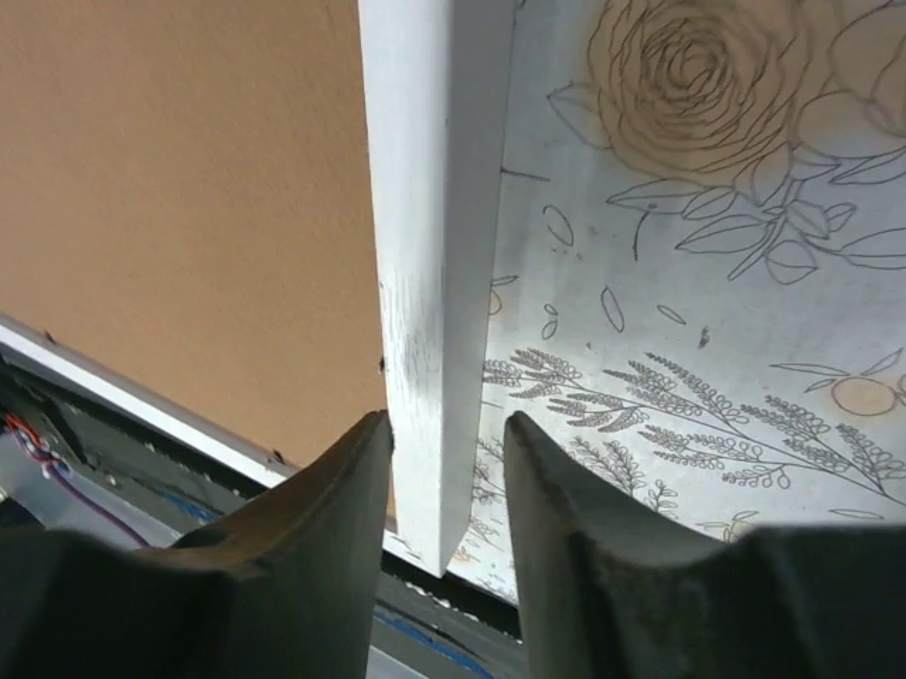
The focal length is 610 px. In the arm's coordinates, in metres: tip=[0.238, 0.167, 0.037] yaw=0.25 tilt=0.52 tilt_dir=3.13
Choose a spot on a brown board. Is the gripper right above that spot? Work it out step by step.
Brown board: pixel (106, 159)
Going straight down, the gripper lands at: (506, 338)
Offset right in the picture ≈ -0.147 m
Offset up in the picture ≈ 0.024 m
Picture right, in the arm's axes = (cos(yaw), sin(yaw)) = (cos(0.25), sin(0.25)) = (0.969, 0.247)
Picture up, in the arm's axes = (-sin(yaw), cos(yaw)) = (-0.247, 0.969)
Move = offset right × picture right + offset up × picture up = -0.147 × (0.969, 0.247) + 0.024 × (-0.247, 0.969) = (-0.148, -0.013) m
Goal = tip + move = (0.238, 0.167) + (-0.148, -0.013) = (0.090, 0.154) m
Distance to move = √((-0.148)² + (-0.013)²) = 0.149 m
Lined up (within 0.02 m)? 0.149 ≥ 0.02, so no
